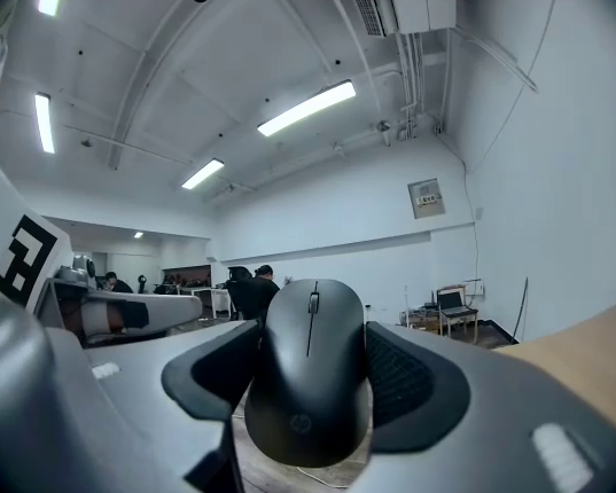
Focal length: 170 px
Work out how far the spot at pixel <297, 271> is from the camera's viewpoint. I need it in centimetres. Answer in a sentence.
The estimated depth of the spot at pixel <297, 271> from the camera is 320cm.
Work out how far the spot at pixel <433, 178> is from the camera's viewpoint. I need it in centimetres. Answer in a sentence.
The estimated depth of the spot at pixel <433, 178> from the camera is 203cm.
Work out how far the spot at pixel <324, 153> is from the camera's viewpoint. I need it in centimetres. Answer in a sentence.
The estimated depth of the spot at pixel <324, 153> from the camera is 269cm.
Work out how far the spot at pixel <184, 255> is from the camera's viewpoint. I need it in centimetres. Answer in a sentence.
The estimated depth of the spot at pixel <184, 255> from the camera is 459cm.
